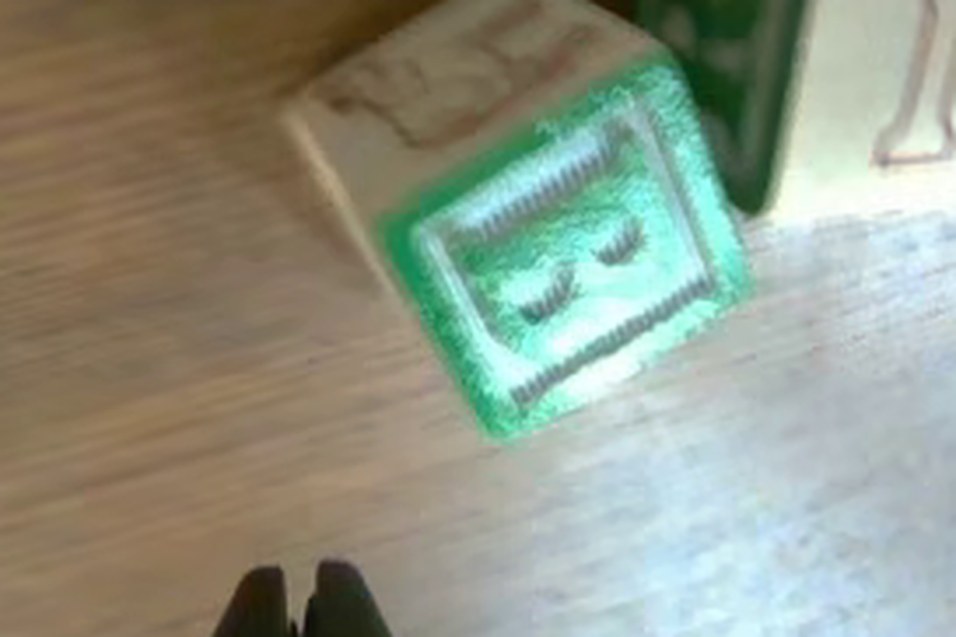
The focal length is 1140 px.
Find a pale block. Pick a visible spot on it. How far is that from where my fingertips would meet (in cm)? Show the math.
Where the fingertips would meet: pixel (300, 625), depth ~ 9.5 cm
Pale block: pixel (499, 134), depth ~ 9.8 cm
Forward = object depth - fingertip depth = 9.8 - 9.5 = 0.3 cm
Right of the fingertips ~ 1.7 cm
Down from the fingertips ~ -4.1 cm
Total distance = sqrt(forward**2 + right**2 + down**2) = sqrt(0.3**2 + 1.7**2 + (-4.1)**2) = 4.4 cm
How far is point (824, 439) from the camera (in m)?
0.16
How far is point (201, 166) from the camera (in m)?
0.12
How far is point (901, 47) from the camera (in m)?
0.10
